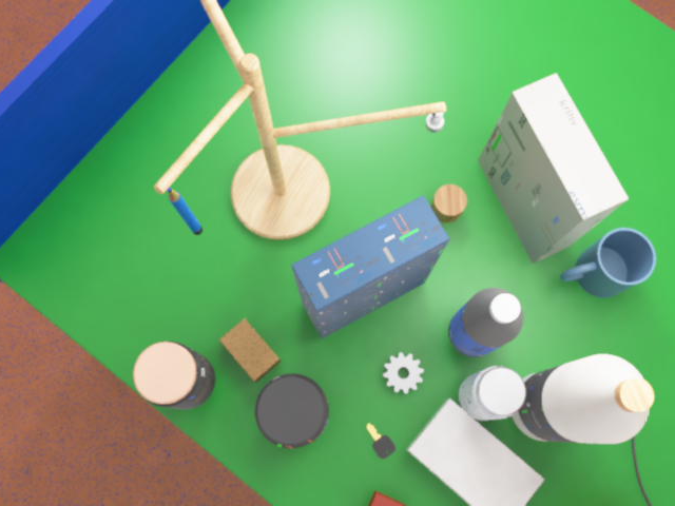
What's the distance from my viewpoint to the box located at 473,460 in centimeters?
Its depth is about 90.8 cm.
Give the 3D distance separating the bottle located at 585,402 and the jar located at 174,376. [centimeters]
Roughly 44.2 cm.
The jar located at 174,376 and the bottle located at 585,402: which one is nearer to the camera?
The bottle, it seems.
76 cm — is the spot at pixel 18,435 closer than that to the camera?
no
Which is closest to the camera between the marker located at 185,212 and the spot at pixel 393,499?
Pretty sure it's the marker located at 185,212.
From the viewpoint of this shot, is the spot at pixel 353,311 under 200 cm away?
yes
